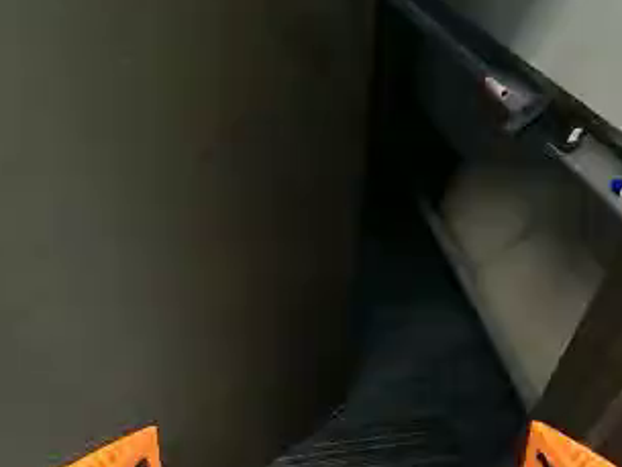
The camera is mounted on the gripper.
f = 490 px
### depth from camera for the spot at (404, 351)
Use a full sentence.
The spot at (404, 351) has a depth from the camera of 139.1 centimeters.

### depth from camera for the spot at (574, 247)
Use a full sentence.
The spot at (574, 247) has a depth from the camera of 113.8 centimeters.

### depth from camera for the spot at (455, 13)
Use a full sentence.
The spot at (455, 13) has a depth from the camera of 145.3 centimeters.

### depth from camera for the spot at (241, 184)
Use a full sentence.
The spot at (241, 184) has a depth from the camera of 69.1 centimeters.

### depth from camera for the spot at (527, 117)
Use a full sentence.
The spot at (527, 117) has a depth from the camera of 94.7 centimeters.

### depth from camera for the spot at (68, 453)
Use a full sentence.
The spot at (68, 453) has a depth from the camera of 67.5 centimeters.

